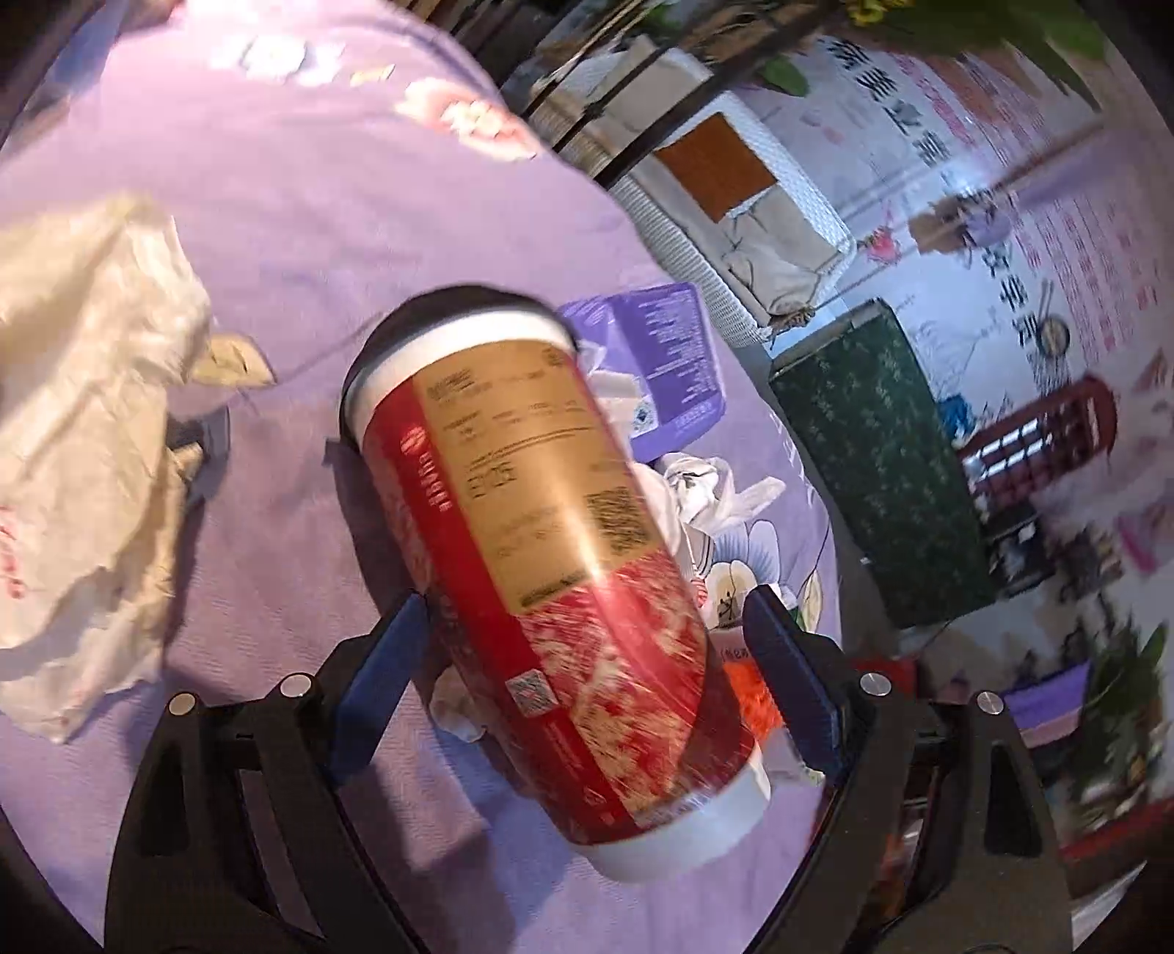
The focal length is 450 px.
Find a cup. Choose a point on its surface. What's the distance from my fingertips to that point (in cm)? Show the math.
Where the fingertips would meet: pixel (594, 601), depth ~ 12.9 cm
Cup: pixel (558, 580), depth ~ 10.6 cm
Forward = object depth - fingertip depth = 10.6 - 12.9 = -2.3 cm
Right of the fingertips ~ -0.9 cm
Down from the fingertips ~ -1.2 cm
Distance = sqrt(forward**2 + right**2 + down**2) = sqrt((-2.3)**2 + (-0.9)**2 + (-1.2)**2) = 2.7 cm
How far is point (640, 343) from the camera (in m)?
0.275
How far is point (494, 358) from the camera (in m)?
0.122
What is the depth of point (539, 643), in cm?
10.3
